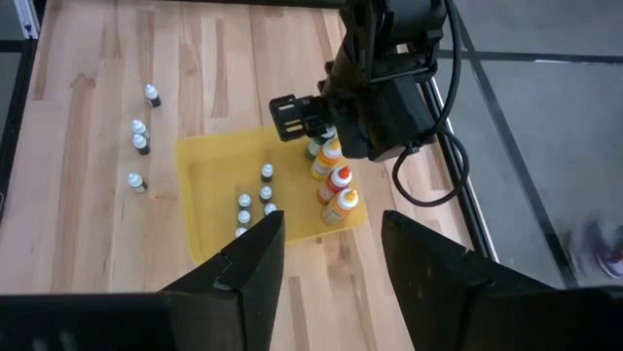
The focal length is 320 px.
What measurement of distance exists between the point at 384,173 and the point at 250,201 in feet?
0.81

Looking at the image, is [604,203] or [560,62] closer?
[604,203]

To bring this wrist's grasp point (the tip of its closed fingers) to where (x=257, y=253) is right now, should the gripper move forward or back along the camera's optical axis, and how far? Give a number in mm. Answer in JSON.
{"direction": "back", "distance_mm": 36}

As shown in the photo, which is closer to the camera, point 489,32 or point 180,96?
point 180,96

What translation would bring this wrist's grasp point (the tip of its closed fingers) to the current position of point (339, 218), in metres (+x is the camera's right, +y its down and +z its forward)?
(0.035, 0.049, 0.365)

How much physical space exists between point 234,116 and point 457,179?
43.1 centimetres

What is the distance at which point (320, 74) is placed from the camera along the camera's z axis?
0.65m

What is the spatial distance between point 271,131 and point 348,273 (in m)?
0.28

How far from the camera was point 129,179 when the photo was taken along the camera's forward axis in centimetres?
45.6

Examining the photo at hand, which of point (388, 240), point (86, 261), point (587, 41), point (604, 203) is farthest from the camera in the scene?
point (587, 41)

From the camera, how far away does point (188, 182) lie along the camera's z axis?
0.51 meters

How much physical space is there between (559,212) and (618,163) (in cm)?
64.7

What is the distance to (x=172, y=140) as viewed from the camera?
1.742ft

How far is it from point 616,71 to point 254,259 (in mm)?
3251

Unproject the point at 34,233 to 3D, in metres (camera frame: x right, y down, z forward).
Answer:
(-0.384, 0.083, 0.439)

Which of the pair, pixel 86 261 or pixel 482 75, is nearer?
pixel 86 261

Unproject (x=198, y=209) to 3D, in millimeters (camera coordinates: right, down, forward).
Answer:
(-174, 55, 496)

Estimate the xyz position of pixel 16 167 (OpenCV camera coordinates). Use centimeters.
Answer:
(-43.6, -1.0, 46.7)

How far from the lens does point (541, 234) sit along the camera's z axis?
162.6 centimetres

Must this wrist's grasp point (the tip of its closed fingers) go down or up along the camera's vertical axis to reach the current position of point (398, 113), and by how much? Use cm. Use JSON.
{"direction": "up", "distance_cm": 7.3}

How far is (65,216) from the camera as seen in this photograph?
454 mm

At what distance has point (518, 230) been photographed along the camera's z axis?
161.0 centimetres

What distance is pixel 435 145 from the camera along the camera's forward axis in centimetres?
63.2

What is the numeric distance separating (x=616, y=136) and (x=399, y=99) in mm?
2569

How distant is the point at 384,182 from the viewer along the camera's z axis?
578 millimetres

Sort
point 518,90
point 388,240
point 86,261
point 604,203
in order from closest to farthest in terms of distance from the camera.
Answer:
point 388,240
point 86,261
point 604,203
point 518,90

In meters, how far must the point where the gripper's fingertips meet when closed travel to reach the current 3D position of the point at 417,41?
0.24
